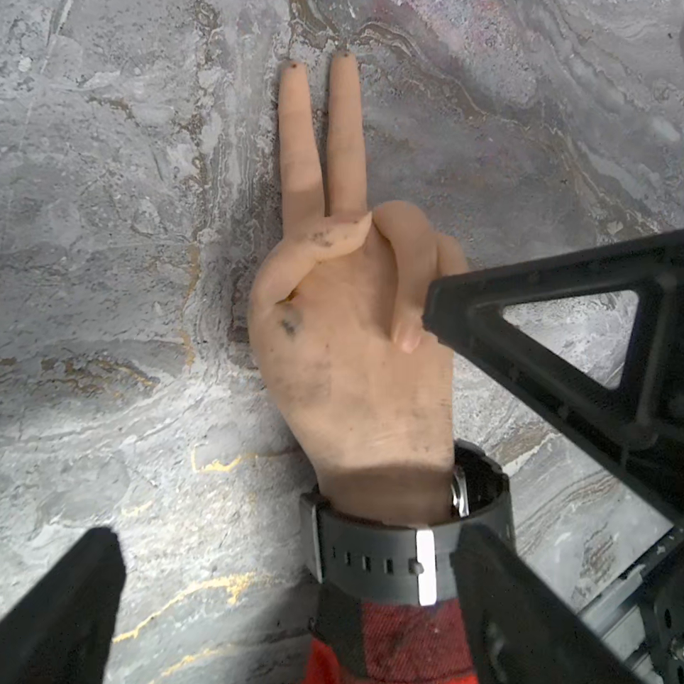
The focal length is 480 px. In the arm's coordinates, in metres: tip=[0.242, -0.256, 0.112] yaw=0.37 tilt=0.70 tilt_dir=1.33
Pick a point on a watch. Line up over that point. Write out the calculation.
Watch: pixel (384, 563)
Going straight down, the gripper lands at: (178, 447)
Error right in the image ~ 0.060 m
Error up in the image ~ -0.033 m
Image right, in the arm's axes = (cos(yaw), sin(yaw)) = (cos(0.37), sin(0.37)) = (0.932, 0.362)
Image up, in the arm's axes = (-sin(yaw), cos(yaw)) = (-0.362, 0.932)
Move = error right * image right + error up * image up = 0.060 * (0.932, 0.362) + (-0.033) * (-0.362, 0.932) = (0.068, -0.009) m
Goal = tip + move = (0.242, -0.256) + (0.068, -0.009) = (0.310, -0.265) m
Length of the move = sqrt(0.068**2 + (-0.009)**2) = 0.069 m
Lined up before moving (within 0.02 m)? 0.069 >= 0.02, so no
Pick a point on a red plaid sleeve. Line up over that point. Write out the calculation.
Red plaid sleeve: pixel (389, 670)
Going straight down, the gripper lands at: (178, 447)
Error right in the image ~ 0.063 m
Error up in the image ~ -0.067 m
Image right, in the arm's axes = (cos(yaw), sin(yaw)) = (cos(0.37), sin(0.37)) = (0.932, 0.362)
Image up, in the arm's axes = (-sin(yaw), cos(yaw)) = (-0.362, 0.932)
Move = error right * image right + error up * image up = 0.063 * (0.932, 0.362) + (-0.067) * (-0.362, 0.932) = (0.083, -0.040) m
Goal = tip + move = (0.242, -0.256) + (0.083, -0.040) = (0.325, -0.296) m
Length of the move = sqrt(0.083**2 + (-0.040)**2) = 0.092 m
Lined up before moving (within 0.02 m)? 0.092 >= 0.02, so no
